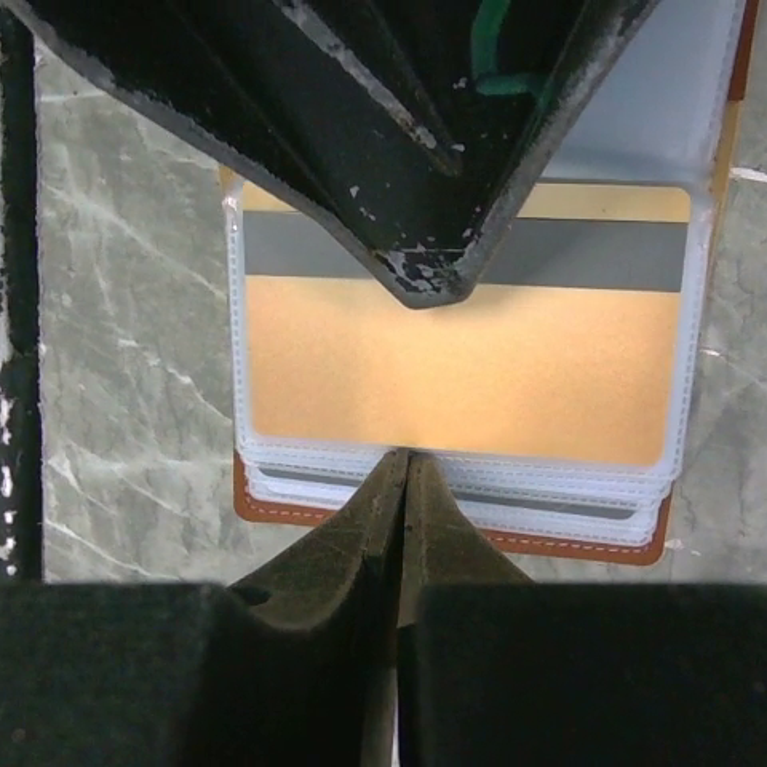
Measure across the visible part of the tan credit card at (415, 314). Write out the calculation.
Physical span ≈ 8.6 cm
Opposite edges: (246, 307), (677, 327)
Span in pixels = √((677 - 246)² + (327 - 307)²) = 431 px
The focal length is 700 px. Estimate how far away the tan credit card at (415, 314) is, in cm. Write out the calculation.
Depth = focal length · physical span / span in pixels = 700 · 8.6 / 431 = 14.0 cm
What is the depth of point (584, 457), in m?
0.14
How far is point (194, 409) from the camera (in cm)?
17.2
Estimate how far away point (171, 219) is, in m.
0.16
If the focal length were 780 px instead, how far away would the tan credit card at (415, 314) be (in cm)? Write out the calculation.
Depth = focal length · physical span / span in pixels = 780 · 8.6 / 431 = 15.6 cm
